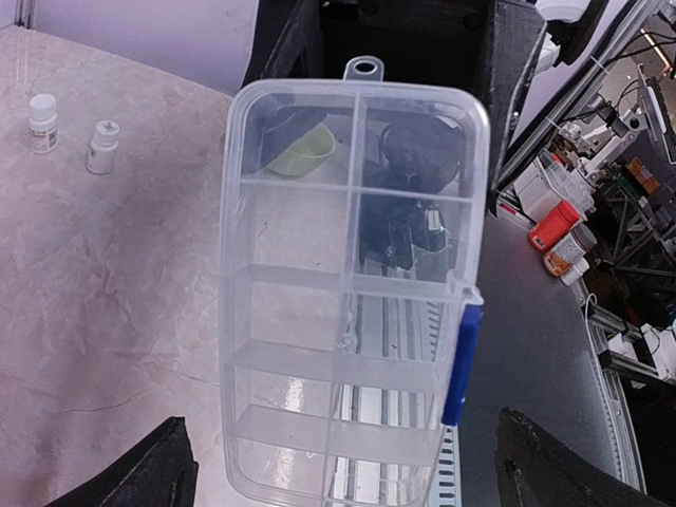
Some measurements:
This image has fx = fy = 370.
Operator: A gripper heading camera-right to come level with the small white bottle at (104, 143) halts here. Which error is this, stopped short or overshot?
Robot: overshot
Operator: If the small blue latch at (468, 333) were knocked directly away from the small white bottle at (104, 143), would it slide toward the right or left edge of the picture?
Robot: right
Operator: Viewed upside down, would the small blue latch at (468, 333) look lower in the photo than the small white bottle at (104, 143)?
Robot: no
